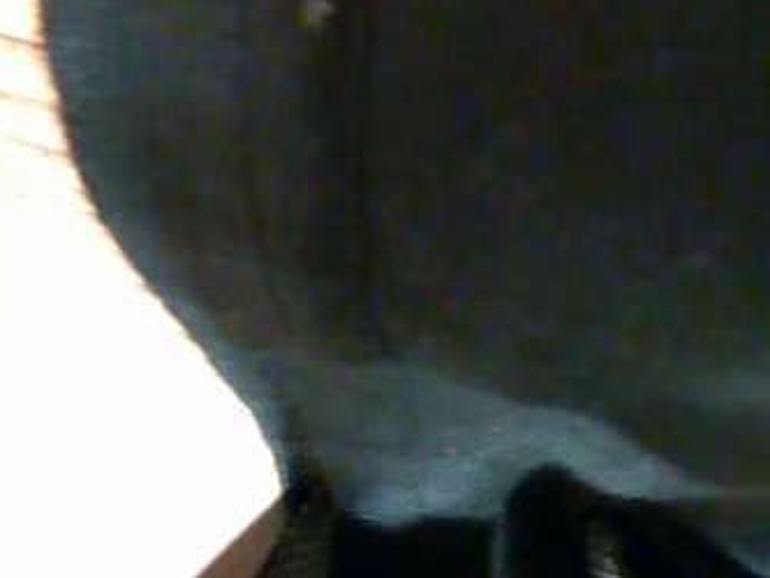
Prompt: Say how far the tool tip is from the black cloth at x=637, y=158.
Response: around 0.054 metres

